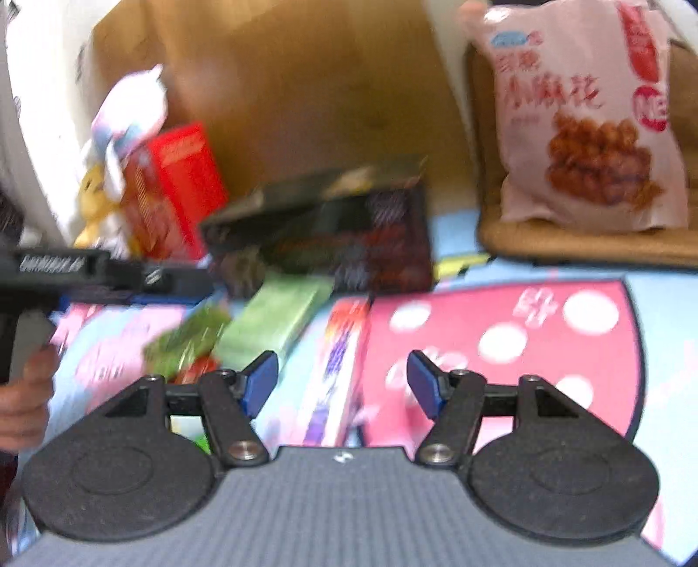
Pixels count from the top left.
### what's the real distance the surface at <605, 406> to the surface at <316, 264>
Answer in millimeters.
218 millimeters

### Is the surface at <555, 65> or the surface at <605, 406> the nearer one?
the surface at <605, 406>

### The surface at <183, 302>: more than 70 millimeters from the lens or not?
yes

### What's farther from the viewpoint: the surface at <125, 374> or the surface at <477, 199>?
the surface at <477, 199>

